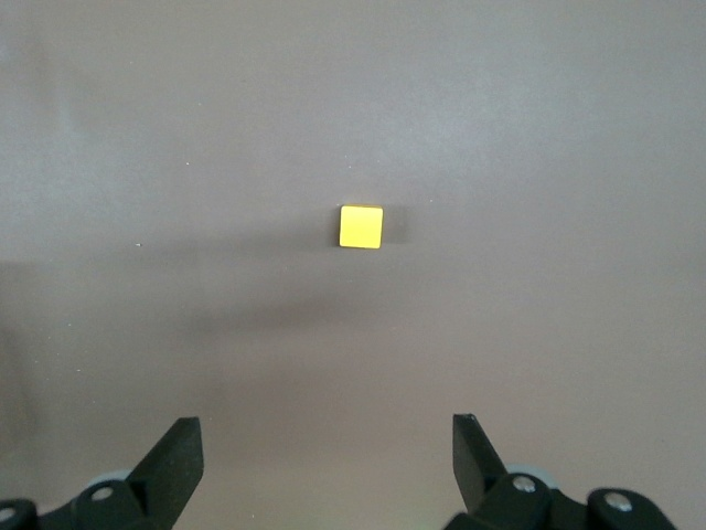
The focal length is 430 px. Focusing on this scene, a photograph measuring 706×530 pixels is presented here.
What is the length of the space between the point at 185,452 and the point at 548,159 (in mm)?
540

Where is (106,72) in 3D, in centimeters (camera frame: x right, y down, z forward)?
(-31.7, -24.7, 53.7)

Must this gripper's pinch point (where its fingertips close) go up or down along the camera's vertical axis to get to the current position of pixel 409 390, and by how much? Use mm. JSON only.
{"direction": "down", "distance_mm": 119}

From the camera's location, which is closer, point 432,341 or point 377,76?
point 377,76

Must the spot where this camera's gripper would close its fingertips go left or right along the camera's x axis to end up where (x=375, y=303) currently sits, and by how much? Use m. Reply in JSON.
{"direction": "right", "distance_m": 0.038}

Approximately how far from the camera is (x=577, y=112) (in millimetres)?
528

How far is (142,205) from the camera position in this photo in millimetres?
574

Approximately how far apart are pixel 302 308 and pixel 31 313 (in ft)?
1.303

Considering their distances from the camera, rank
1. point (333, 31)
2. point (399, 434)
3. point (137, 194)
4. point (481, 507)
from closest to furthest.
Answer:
point (481, 507)
point (333, 31)
point (137, 194)
point (399, 434)

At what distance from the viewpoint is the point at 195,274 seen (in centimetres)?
59.2

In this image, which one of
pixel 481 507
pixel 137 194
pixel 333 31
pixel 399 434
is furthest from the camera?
pixel 399 434

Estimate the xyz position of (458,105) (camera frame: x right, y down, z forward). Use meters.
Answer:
(0.128, -0.201, 0.531)

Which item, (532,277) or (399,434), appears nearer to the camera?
(532,277)

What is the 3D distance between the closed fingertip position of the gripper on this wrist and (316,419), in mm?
502

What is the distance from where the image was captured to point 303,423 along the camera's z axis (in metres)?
0.637

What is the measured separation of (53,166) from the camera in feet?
1.854

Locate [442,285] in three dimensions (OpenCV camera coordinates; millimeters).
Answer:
(119, 25, 583)

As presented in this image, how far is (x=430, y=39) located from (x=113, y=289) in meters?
0.541

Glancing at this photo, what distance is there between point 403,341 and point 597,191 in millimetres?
323

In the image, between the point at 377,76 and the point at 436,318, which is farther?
the point at 436,318

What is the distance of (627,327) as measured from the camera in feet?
1.919

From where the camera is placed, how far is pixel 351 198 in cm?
56.2

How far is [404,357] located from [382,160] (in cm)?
27.4

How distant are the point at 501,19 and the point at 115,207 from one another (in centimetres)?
55.0

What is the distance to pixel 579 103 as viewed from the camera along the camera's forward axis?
52.5 centimetres

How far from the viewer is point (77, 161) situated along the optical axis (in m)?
0.563

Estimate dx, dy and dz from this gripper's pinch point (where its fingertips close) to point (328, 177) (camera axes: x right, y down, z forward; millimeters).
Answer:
(-25, -176, 393)
